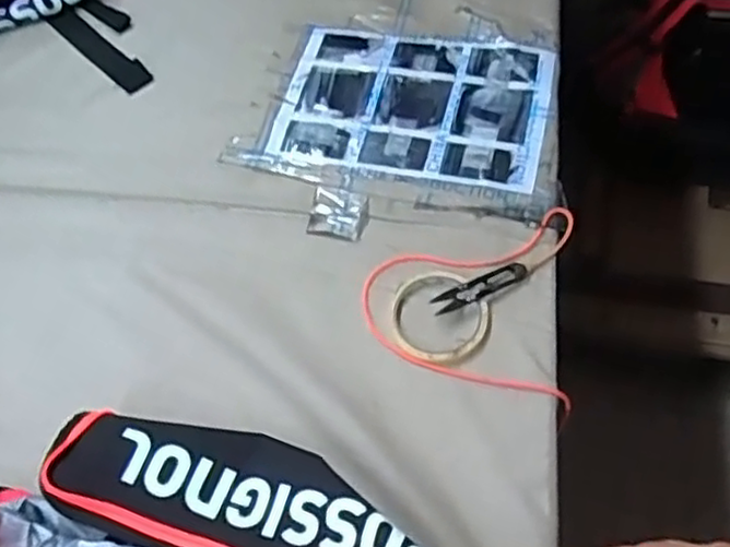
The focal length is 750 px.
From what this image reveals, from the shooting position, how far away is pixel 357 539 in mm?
528

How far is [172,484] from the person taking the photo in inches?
22.80

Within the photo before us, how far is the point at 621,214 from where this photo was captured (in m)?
1.457

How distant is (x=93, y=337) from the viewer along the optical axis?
690 millimetres

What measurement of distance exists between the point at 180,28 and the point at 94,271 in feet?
1.199

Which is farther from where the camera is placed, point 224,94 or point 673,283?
point 673,283

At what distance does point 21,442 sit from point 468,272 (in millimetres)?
430

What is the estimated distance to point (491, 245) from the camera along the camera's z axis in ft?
2.394

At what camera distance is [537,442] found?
0.628 metres

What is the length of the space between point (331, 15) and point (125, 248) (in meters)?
0.395

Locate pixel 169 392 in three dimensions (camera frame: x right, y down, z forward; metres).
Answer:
(-0.174, 0.106, 0.665)

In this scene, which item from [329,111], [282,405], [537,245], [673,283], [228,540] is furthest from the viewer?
[673,283]

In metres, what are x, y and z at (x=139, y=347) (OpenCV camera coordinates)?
(-0.208, 0.069, 0.685)

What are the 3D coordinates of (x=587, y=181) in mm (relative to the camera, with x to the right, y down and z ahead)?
(428, -177, 1447)

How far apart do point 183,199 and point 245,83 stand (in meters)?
0.171

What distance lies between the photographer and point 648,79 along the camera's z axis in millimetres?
1408

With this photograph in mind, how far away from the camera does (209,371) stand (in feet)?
2.204

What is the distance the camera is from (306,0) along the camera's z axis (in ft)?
3.002

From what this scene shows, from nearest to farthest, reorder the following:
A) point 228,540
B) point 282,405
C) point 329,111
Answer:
point 228,540 < point 282,405 < point 329,111

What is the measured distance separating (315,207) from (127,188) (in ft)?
0.659

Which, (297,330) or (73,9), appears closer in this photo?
(297,330)

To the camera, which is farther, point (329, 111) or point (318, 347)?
point (329, 111)

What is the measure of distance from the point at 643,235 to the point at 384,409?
3.221ft
